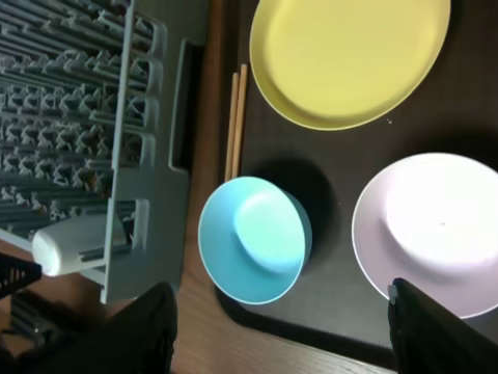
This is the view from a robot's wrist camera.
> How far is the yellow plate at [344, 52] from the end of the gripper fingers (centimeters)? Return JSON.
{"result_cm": 28.2}
